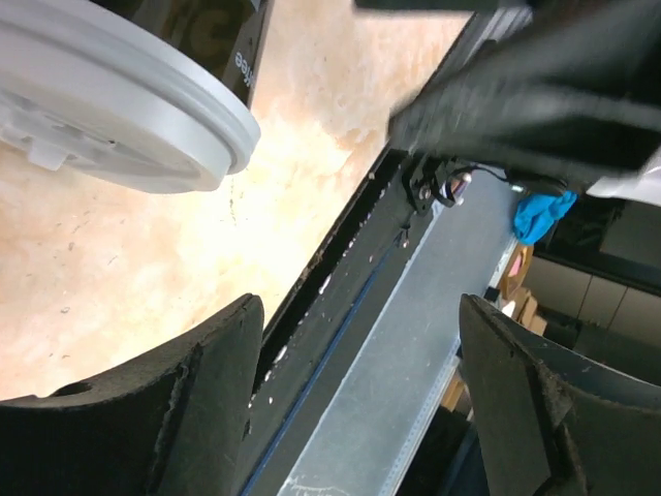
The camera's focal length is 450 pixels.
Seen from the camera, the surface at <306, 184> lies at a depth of 299 mm.
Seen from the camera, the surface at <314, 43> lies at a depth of 261 mm.
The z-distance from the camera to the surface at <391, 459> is 682 mm.
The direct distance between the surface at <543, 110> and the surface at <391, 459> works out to 667 mm.
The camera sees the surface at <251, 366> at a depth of 136 mm.
